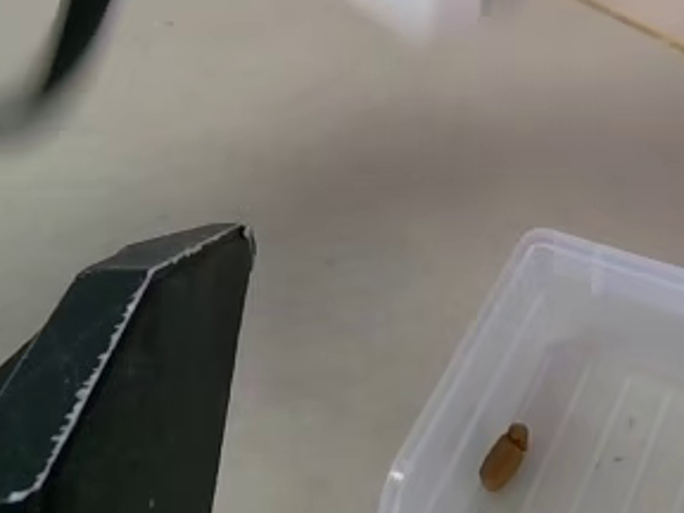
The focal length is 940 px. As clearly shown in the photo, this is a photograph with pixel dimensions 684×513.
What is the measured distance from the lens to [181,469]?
8.5cm

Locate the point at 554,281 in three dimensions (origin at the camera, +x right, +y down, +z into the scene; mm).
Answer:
(68, 8, 295)

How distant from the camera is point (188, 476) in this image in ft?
0.283

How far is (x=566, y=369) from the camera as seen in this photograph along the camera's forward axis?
29.7 centimetres

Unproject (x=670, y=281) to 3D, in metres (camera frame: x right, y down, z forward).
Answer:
(0.097, 0.008, 0.270)

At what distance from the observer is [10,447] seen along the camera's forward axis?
65mm

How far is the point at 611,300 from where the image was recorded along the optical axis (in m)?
0.288

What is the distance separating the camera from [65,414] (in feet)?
0.219

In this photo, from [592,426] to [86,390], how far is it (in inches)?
9.39

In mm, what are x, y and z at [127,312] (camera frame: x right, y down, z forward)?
(-16, 4, 74)

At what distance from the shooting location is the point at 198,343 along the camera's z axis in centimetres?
8.9

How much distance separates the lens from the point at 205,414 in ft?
0.299

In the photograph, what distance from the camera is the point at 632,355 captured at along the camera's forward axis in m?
0.292
